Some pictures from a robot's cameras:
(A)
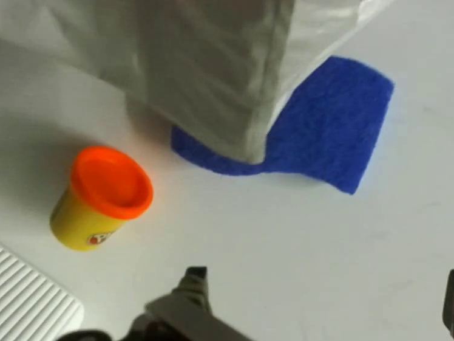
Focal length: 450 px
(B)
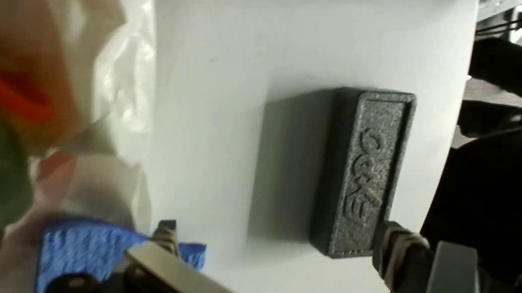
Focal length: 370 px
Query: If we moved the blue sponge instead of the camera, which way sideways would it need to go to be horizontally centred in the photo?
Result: Right
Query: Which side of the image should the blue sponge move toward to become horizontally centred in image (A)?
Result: Left
